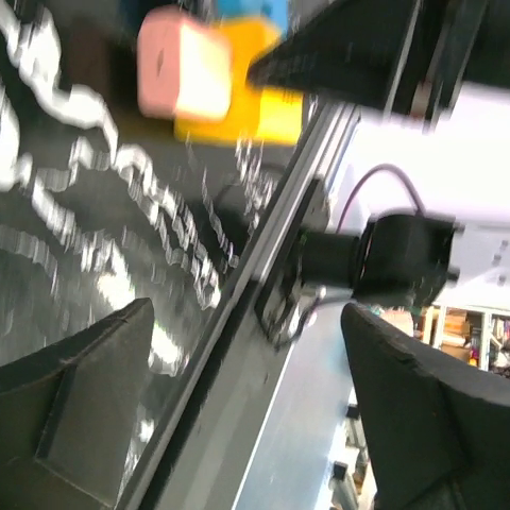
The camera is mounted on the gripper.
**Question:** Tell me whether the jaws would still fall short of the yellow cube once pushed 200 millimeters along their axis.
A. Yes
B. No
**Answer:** B. No

